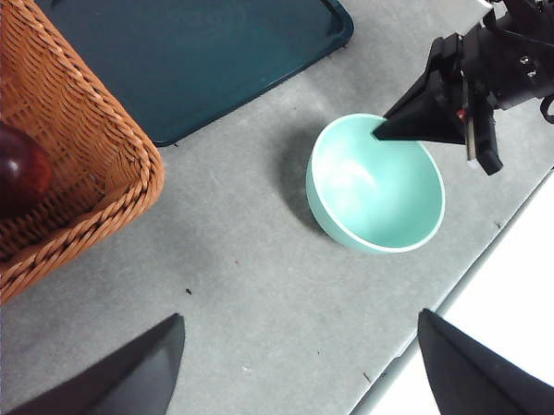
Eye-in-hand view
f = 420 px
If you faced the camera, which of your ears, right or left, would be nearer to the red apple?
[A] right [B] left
A
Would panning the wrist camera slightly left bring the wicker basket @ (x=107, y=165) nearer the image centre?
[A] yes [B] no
A
